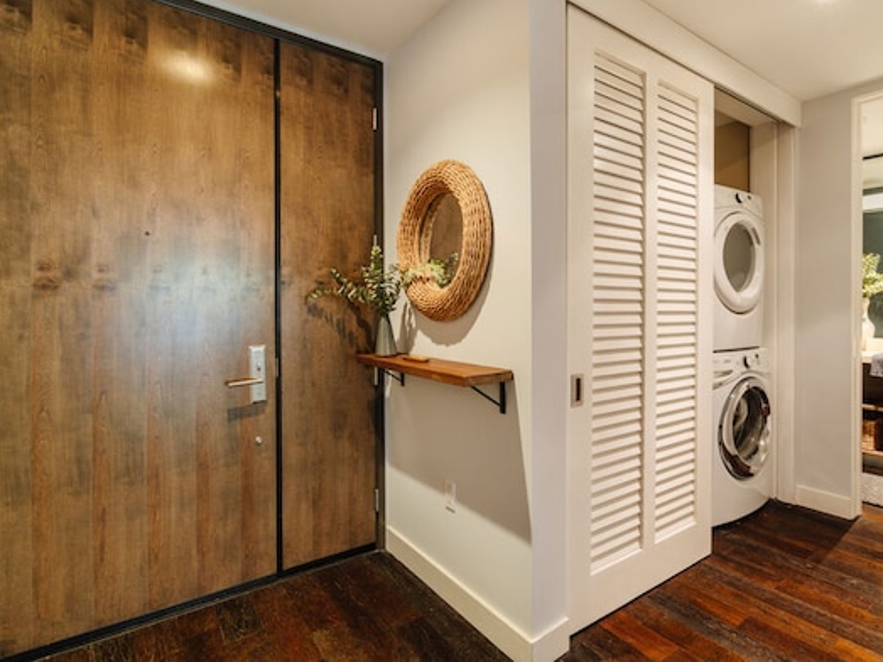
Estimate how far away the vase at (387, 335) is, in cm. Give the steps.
Opposite edges: (384, 314), (386, 356)
Physical size ≈ 19.1 cm
Apparent size = sqrt((386 - 384)^2 + (356 - 314)^2) = 42 px
Focal length ≈ 470 px
Distance = focal length * physical size / apparent size = 470 * 19.1 / 42 = 213.7 cm
